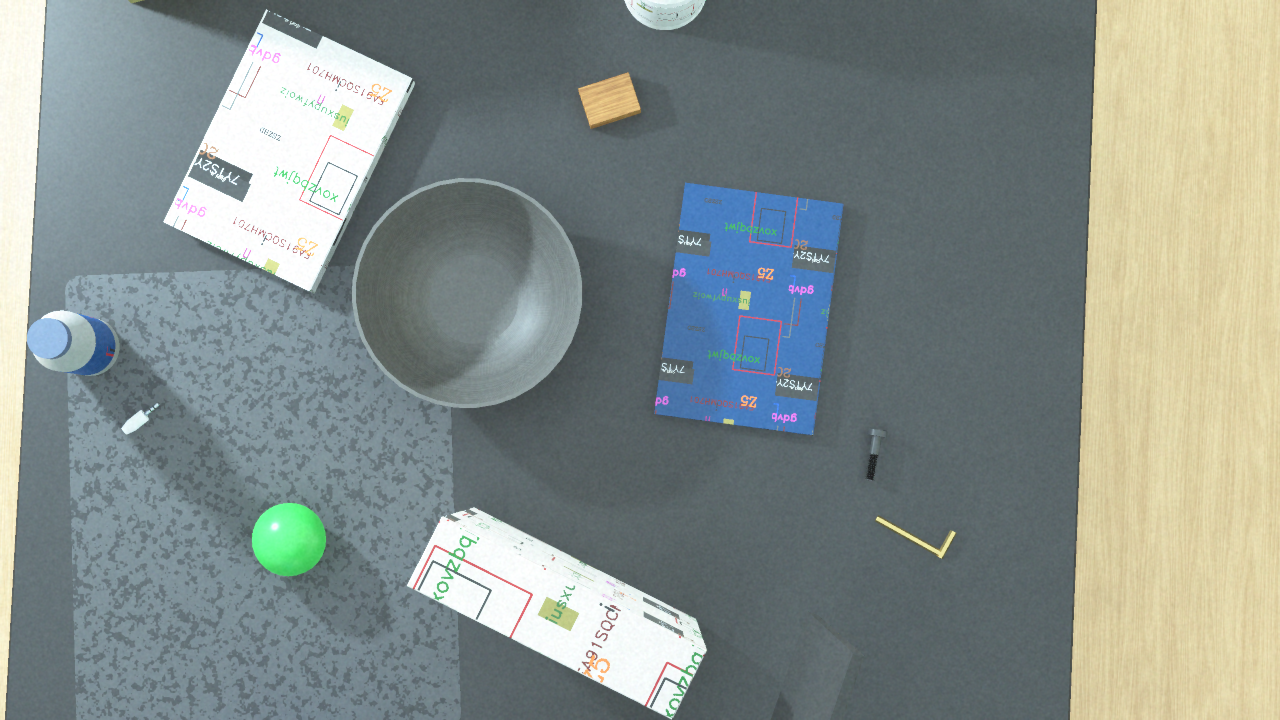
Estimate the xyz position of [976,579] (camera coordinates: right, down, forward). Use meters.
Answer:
(0.265, 0.173, 1.851)

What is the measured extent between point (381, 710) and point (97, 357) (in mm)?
353

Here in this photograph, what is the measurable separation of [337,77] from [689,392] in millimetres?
371

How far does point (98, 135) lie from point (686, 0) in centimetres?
48.5

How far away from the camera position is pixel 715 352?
1.847m

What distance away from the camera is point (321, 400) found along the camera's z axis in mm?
1857

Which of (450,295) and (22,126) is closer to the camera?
(450,295)

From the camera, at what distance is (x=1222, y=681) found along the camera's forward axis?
96.32 inches

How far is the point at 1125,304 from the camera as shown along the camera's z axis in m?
2.463

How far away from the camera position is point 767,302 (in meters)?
1.849

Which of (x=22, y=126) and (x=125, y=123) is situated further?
(x=22, y=126)

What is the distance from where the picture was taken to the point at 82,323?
176.1 centimetres

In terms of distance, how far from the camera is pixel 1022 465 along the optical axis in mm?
1855

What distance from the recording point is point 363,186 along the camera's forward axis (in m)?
1.853

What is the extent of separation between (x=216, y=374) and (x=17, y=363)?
0.681m

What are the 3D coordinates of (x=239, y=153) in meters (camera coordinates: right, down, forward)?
(-0.314, -0.162, 1.839)
